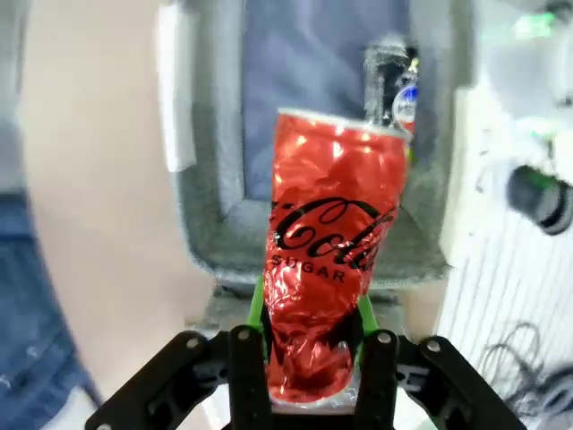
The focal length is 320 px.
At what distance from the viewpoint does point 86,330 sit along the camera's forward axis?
35.8 centimetres

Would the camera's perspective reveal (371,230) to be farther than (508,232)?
No

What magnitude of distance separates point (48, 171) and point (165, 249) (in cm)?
17.0

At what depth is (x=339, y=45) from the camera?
0.25m

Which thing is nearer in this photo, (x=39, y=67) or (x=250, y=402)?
(x=250, y=402)

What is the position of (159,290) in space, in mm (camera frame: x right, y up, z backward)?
(-147, -65, -333)

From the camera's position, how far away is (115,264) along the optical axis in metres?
0.33

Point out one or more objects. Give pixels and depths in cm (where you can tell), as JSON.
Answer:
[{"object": "grey basket", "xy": [216, 223]}, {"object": "dark blue-black can", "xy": [389, 81]}, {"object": "dented red can", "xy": [326, 269], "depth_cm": 11.4}]

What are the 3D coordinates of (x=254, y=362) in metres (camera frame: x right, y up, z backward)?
(-0.012, -0.041, -0.096)

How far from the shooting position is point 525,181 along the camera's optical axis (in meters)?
0.35

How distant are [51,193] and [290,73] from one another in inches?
11.58

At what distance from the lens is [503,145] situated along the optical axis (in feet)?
1.18

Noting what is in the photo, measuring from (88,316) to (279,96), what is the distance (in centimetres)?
35.1

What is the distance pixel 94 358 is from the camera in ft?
1.23

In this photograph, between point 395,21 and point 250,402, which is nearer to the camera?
point 250,402

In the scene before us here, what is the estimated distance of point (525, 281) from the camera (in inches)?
19.53

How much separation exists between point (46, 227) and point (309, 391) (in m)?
0.36

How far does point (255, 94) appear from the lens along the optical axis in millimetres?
271
